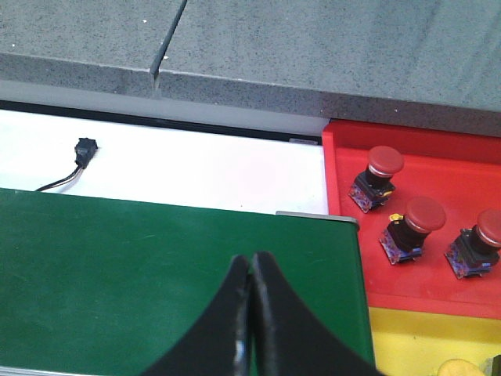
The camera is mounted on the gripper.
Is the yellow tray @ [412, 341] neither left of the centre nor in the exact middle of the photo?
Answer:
Yes
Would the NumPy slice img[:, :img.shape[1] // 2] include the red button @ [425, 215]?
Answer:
No
